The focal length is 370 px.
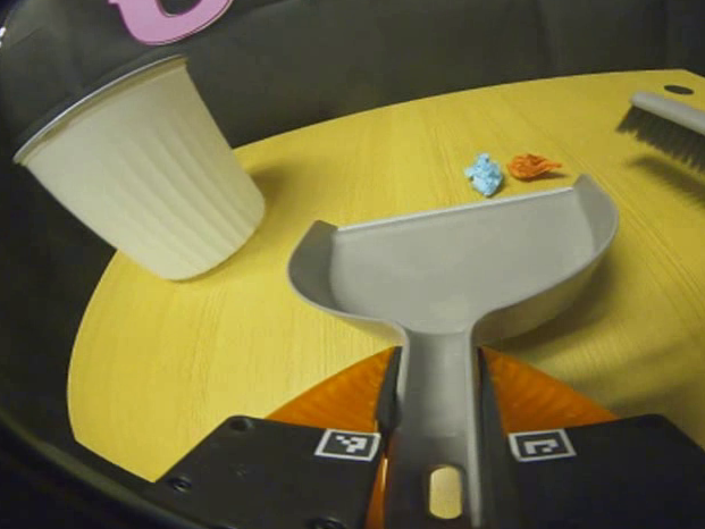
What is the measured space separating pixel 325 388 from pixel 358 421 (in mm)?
23

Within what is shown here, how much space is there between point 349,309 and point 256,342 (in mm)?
109

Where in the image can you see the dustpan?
[458, 259]

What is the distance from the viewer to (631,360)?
6.44 inches

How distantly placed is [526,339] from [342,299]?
12.3 cm

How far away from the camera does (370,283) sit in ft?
0.795

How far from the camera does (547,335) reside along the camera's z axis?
20.3 centimetres

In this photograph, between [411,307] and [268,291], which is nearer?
[411,307]

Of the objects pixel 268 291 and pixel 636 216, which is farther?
pixel 268 291

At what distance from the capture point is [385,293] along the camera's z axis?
0.756ft

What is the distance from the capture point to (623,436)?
0.059 m

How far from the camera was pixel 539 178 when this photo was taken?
0.329 meters

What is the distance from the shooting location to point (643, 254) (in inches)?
8.25

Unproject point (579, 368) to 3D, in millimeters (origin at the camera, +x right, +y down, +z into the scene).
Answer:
(129, 75, 177)

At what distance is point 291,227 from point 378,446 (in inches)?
13.93

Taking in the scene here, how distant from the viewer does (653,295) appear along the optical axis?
0.604 feet

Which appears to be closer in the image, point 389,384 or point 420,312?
point 389,384

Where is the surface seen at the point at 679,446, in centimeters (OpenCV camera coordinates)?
(6.9, 5.3, 4.8)
